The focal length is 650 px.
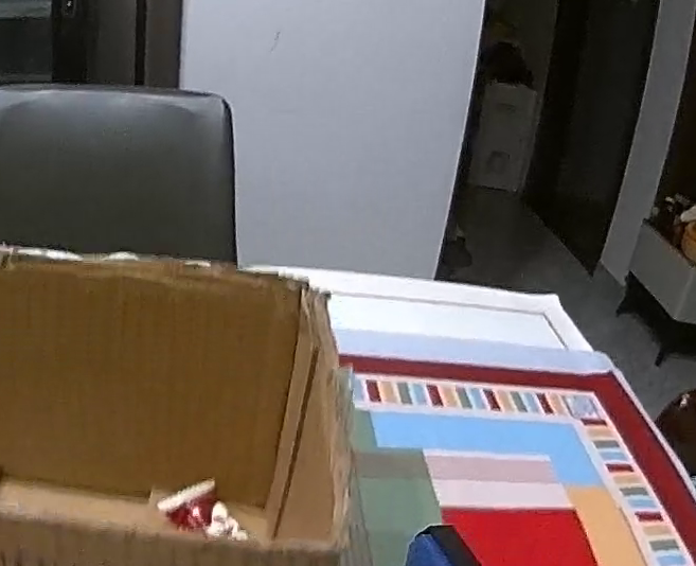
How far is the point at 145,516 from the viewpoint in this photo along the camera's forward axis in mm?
319

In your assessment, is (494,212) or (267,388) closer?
(267,388)

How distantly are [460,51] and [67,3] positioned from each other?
814 millimetres

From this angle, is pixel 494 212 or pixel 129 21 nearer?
pixel 129 21

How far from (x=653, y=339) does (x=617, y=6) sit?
1.463 m

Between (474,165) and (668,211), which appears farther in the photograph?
(474,165)

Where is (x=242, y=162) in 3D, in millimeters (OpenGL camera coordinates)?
(-211, 249, -1323)

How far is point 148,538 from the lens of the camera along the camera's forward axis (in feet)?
0.485

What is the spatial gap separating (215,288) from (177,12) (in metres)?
1.065

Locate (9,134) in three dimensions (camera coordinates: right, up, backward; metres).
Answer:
(-0.446, 0.213, -0.785)

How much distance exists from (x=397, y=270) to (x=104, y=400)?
121.2cm

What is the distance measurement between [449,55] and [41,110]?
2.682 ft

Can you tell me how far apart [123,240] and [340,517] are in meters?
0.722

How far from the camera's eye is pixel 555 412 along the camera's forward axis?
0.504m

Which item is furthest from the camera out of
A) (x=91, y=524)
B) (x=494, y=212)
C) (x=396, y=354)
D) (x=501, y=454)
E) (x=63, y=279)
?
(x=494, y=212)

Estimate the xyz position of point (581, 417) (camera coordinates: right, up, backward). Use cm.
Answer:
(19.4, -10.2, -50.4)

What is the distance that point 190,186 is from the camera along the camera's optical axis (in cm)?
82.7

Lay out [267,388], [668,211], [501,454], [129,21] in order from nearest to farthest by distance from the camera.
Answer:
[267,388], [501,454], [129,21], [668,211]

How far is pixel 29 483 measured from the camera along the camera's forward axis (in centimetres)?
32.0

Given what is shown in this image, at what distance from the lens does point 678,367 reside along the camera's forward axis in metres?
2.199

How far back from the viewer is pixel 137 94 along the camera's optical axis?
81.6 cm

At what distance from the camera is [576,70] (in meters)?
3.051

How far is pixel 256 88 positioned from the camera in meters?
1.257
